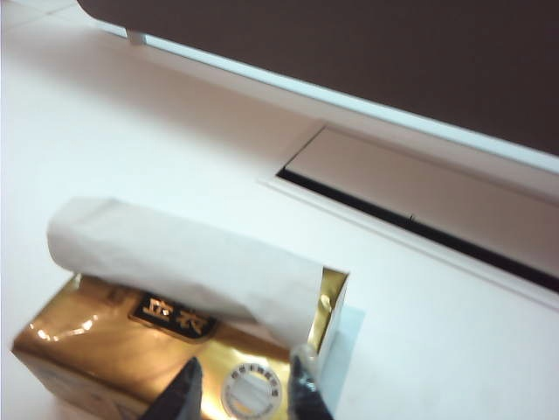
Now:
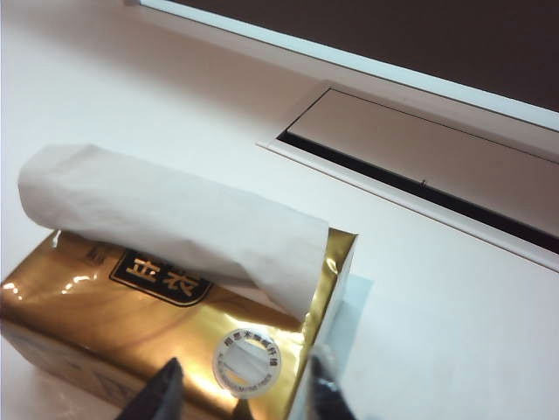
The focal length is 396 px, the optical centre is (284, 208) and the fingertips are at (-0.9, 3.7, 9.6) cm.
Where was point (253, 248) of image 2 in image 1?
[256, 291]
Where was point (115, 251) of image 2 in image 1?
[133, 292]
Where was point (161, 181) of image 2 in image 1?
[174, 231]
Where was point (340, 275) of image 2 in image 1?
[334, 311]
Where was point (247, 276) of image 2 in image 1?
[251, 316]
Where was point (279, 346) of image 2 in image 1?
[279, 378]
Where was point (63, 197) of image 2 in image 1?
[88, 246]
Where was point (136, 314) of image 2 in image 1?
[152, 350]
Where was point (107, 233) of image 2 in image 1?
[127, 277]
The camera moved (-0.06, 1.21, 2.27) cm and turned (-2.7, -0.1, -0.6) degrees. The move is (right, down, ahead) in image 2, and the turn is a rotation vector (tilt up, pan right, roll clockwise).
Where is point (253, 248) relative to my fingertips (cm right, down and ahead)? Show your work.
In image 1: (256, 291)
Lens distortion: small
With the camera's turn undone = (256, 291) rotated by (2.7, 0.1, 0.6) degrees = (256, 271)
Disparity in y = 271 - 248 = 23 px
Pixels from centre = 271 - 208 = 63 px
Depth = (focal length × move down - pixels from centre × move ahead) / disparity = (396 × 1.21 - 63 × 2.27) / 23 = (479.16 - 143.01) / 23 = 336.15 / 23 = 14.6 cm
Right of the camera = (x - centre x) × depth / focal length = (253 - 284) × 14.6 / 396 = -1.1 cm
Down from the camera = (y - centre y) × depth / focal length = (248 - 208) × 14.6 / 396 = 1.5 cm
Offset = (right, down, depth) - fingertips = (-1.1, 1.5, 14.6) - (-0.9, 3.7, 9.6) = (-0.2, -2.2, 5.0) cm
Between the fingers? no
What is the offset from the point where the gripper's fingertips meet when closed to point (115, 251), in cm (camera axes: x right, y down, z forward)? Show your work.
In image 1: (133, 292)
Lens distortion: small
With the camera's turn undone = (133, 292) rotated by (2.7, 0.1, 0.6) degrees = (134, 271)
Disparity in y = 271 - 251 = 20 px
Pixels from centre = 271 - 208 = 63 px
Depth = (focal length × move down - pixels from centre × move ahead) / disparity = (396 × 1.21 - 63 × 2.27) / 20 = (479.16 - 143.01) / 20 = 336.15 / 20 = 16.8 cm
Right of the camera = (x - centre x) × depth / focal length = (115 - 284) × 16.8 / 396 = -7.2 cm
Down from the camera = (y - centre y) × depth / focal length = (251 - 208) × 16.8 / 396 = 1.8 cm
Offset = (right, down, depth) - fingertips = (-7.2, 1.8, 16.8) - (-0.9, 3.7, 9.6) = (-6.3, -1.9, 7.2) cm
Between the fingers? no
